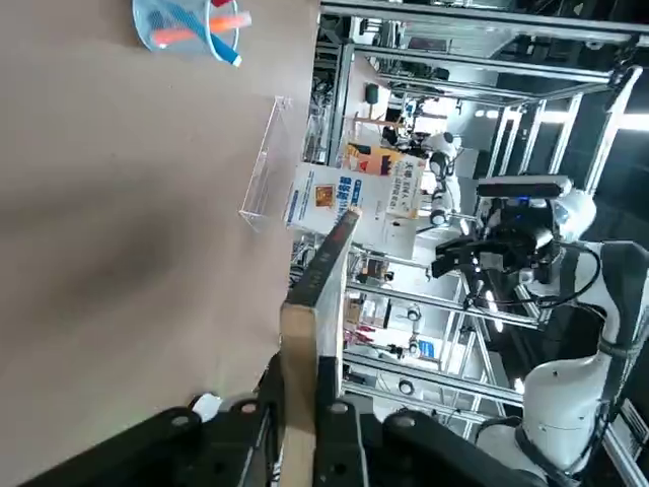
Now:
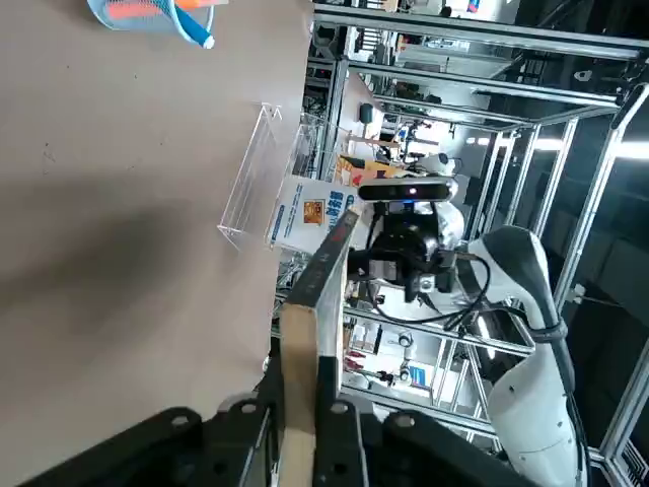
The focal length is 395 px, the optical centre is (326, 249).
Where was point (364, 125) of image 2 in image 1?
[370, 105]
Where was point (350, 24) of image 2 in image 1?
[353, 15]
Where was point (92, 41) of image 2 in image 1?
[141, 64]
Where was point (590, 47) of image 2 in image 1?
[584, 31]
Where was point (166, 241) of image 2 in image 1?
[198, 227]
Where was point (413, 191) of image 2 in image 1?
moved
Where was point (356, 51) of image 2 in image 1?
[361, 33]
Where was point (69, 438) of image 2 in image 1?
[130, 392]
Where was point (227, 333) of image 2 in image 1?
[249, 307]
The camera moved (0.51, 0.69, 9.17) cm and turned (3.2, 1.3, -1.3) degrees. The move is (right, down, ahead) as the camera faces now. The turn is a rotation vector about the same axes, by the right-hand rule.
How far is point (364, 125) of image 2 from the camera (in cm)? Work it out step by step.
Same point in image 1: (370, 105)
Lens distortion: small
Corrected for the turn = (370, 105) rotated by (-3.2, -1.3, 1.3) degrees = (363, 131)
Parallax in y = 131 - 125 = 6 px, too small to triangulate
Depth ≈ 247.2 cm
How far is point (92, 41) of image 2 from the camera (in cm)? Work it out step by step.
Same point in image 1: (141, 64)
Lens distortion: small
Corrected for the turn = (141, 64) rotated by (-3.2, -1.3, 1.3) degrees = (139, 84)
Parallax in x = 139 - 92 = 47 px
Pixels from centre = 139 - 326 = -187 px
Depth = (focal length * move right - pixels from centre * move ahead) / parallax = (395 * 0.51 - (-187) * 9.17) / 47 = (201.45 - (-1714.79)) / 47 = 1916.24 / 47 = 40.8 cm
